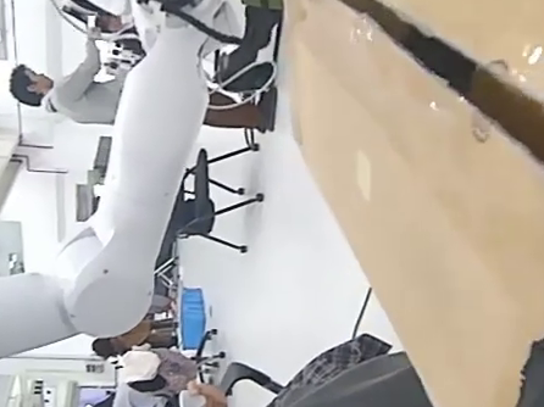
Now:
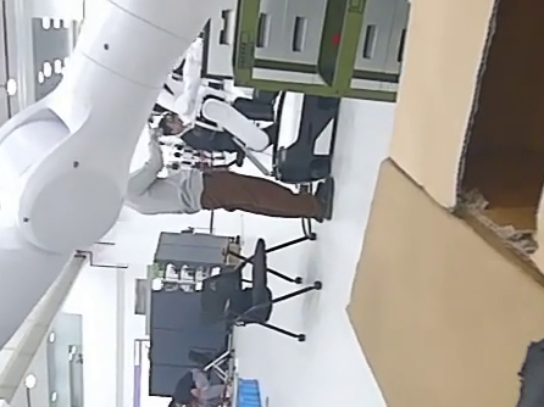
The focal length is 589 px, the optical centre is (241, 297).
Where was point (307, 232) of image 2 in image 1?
[250, 142]
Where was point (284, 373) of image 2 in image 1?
[227, 283]
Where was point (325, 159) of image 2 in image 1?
[267, 66]
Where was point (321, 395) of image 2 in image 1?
[262, 305]
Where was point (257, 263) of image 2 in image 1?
[200, 174]
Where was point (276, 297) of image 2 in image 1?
[218, 209]
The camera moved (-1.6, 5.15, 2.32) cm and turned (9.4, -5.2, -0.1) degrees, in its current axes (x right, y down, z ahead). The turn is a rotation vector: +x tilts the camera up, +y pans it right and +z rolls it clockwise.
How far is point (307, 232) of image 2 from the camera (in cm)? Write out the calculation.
Same point in image 1: (250, 142)
Lens distortion: small
Corrected for the turn = (250, 142) rotated by (-9.4, 5.2, 0.1) degrees = (303, 241)
Disparity in y = 241 - 232 = 9 px, too small to triangulate
Depth ≈ 390.2 cm
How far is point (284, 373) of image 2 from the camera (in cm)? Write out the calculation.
Same point in image 1: (227, 283)
Lens distortion: small
Corrected for the turn = (227, 283) rotated by (-9.4, 5.2, 0.1) degrees = (281, 380)
Disparity in y = 380 - 373 = 7 px, too small to triangulate
Depth ≈ 427.3 cm
